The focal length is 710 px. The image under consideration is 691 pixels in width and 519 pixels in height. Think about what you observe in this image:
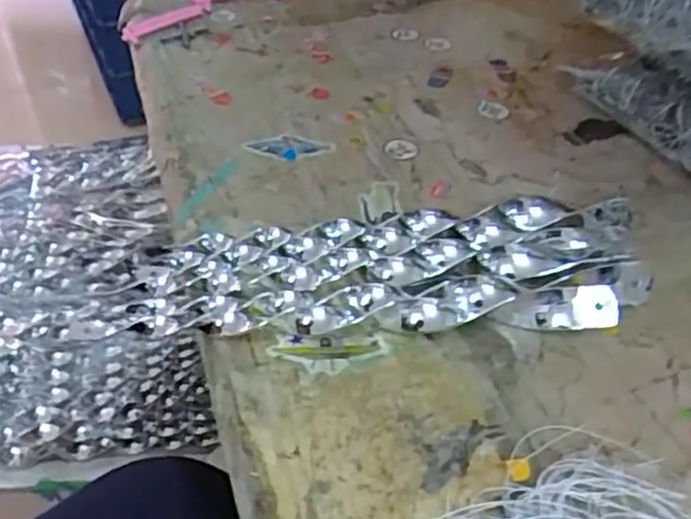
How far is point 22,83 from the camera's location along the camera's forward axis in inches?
100.90

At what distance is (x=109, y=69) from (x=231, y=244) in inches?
58.76

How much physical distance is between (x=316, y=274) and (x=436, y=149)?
0.592 feet

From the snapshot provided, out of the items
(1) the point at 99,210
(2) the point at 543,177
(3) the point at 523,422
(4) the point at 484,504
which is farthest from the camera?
(1) the point at 99,210

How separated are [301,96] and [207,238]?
197 millimetres

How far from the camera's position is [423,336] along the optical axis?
0.390 meters

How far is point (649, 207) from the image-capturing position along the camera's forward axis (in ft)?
1.601

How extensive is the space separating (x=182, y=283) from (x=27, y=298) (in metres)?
0.458

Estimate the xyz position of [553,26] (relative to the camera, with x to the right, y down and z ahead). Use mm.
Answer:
(207, -232, 705)

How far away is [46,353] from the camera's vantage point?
75.1cm

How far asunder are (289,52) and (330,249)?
0.295m

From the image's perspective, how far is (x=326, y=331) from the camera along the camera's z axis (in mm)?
390

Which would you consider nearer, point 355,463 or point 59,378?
point 355,463

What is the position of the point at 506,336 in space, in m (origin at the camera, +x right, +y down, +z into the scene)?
(0.089, 0.042, 0.391)

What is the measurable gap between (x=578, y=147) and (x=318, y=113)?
20.5 centimetres

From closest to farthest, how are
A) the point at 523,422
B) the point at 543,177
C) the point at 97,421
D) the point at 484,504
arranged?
the point at 484,504 → the point at 523,422 → the point at 543,177 → the point at 97,421

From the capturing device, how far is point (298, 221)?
46.0cm

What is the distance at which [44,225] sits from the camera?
876 mm

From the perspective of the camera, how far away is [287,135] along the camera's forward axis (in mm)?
540

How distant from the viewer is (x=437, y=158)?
53.0 cm

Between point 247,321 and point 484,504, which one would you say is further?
point 247,321

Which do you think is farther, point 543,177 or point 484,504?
point 543,177

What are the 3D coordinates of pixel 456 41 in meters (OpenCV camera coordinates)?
(0.108, -0.212, 0.690)
